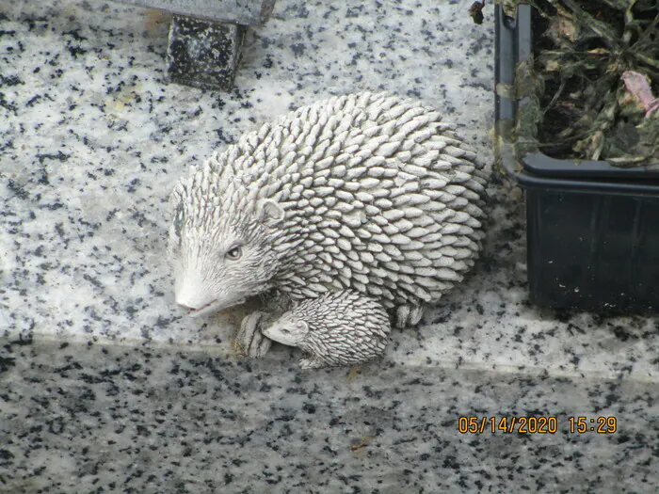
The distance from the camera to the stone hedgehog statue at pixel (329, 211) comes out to 70.1 centimeters.
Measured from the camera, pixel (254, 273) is 69.8 centimeters away.
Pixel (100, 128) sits 83.8 centimeters from the camera.
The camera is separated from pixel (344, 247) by 70.2 centimeters.
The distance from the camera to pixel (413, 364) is 74.8 centimeters.
